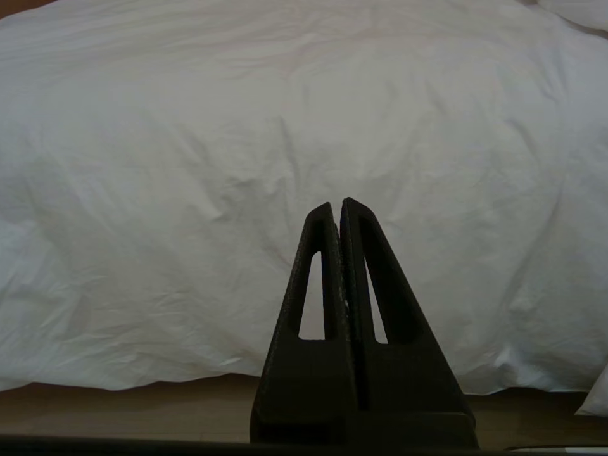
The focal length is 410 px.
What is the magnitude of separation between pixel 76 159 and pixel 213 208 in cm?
16.6

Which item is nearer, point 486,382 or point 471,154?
point 471,154

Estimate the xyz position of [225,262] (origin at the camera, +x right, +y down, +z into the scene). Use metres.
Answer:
(-0.093, 0.041, 0.485)

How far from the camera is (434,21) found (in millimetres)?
695

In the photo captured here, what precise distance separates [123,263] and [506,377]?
0.504m

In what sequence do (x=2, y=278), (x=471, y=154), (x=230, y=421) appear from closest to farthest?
(x=471, y=154), (x=2, y=278), (x=230, y=421)

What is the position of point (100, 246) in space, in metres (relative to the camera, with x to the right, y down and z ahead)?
(-0.237, 0.022, 0.477)

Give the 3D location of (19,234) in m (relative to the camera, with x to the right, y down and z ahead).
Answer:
(-0.349, 0.007, 0.501)

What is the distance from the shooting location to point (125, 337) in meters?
0.531

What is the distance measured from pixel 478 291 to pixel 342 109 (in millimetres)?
267

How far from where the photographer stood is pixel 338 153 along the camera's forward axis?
18.39 inches

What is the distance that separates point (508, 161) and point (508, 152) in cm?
1.1

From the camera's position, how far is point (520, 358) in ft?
1.738

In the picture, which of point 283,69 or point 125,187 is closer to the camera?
point 125,187

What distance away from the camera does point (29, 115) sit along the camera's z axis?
48.4 cm

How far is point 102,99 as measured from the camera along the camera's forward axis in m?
0.494

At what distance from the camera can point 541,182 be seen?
0.454 meters

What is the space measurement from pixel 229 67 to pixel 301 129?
15.4cm

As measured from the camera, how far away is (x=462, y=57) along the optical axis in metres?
0.515

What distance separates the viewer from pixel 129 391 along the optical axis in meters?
0.638

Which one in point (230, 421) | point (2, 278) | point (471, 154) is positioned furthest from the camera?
point (230, 421)

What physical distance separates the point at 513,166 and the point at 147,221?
0.412m
